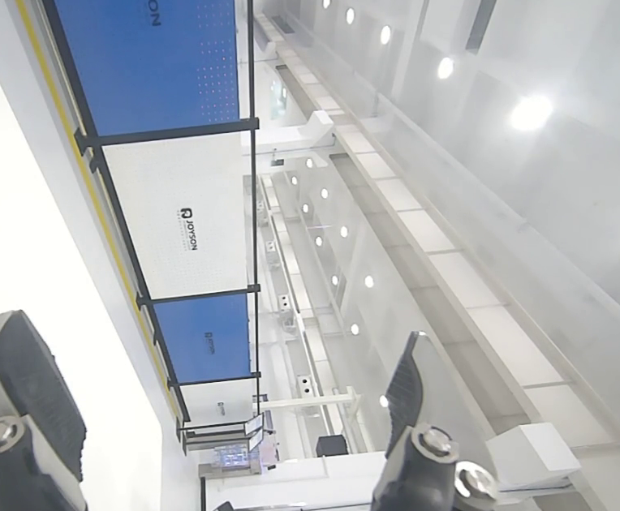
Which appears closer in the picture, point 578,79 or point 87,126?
point 87,126

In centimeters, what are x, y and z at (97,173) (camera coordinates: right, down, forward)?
(-132.0, -53.1, 218.6)

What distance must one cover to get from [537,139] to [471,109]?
40.54 inches

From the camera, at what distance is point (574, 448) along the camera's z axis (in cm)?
336.4

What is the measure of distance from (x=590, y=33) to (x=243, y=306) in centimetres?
382.4

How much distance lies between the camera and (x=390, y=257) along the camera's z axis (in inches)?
228.90

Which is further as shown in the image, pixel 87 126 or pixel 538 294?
pixel 538 294

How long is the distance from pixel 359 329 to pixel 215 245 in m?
4.259

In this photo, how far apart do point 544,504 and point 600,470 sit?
61.7cm

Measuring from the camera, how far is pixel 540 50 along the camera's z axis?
14.626 ft

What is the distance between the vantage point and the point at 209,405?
11.479 ft

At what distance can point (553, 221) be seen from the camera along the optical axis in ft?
14.062

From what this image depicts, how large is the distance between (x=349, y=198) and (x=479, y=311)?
308.7 centimetres

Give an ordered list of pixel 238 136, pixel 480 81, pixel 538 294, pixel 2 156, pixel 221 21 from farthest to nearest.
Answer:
pixel 480 81
pixel 538 294
pixel 238 136
pixel 221 21
pixel 2 156

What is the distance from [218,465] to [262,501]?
68.2cm

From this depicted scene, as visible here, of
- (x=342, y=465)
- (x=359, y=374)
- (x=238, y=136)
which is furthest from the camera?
(x=359, y=374)

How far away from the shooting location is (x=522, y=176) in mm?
4622

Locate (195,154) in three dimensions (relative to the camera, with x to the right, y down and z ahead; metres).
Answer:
(-0.695, -0.616, 2.264)

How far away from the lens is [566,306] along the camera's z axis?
13.495 feet

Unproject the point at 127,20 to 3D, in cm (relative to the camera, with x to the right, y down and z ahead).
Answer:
(-92.5, -120.2, 190.1)

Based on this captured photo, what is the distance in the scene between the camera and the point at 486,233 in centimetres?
498.7

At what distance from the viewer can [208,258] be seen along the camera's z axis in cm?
262.8

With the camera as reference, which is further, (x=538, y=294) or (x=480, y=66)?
(x=480, y=66)
